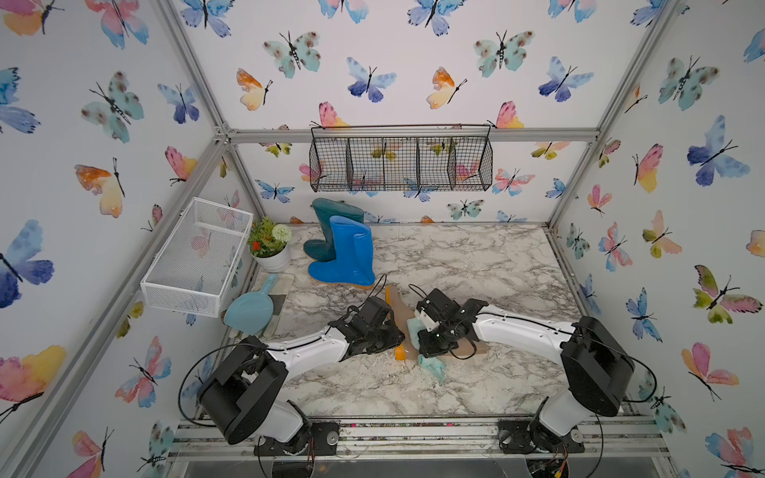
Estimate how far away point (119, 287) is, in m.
0.575
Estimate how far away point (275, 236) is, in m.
0.981
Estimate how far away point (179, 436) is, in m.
0.765
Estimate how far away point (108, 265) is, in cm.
61.3
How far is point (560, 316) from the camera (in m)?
0.970
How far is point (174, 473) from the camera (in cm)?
71.8
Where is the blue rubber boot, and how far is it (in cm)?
(353, 241), 85.0 cm
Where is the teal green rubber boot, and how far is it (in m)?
(319, 250), 1.089 m
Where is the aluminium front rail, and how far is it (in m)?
(625, 438), 0.765 m
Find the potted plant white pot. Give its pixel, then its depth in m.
(270, 249), 1.028 m
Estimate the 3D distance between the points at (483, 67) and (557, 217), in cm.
67.2
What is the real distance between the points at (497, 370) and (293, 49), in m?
1.044
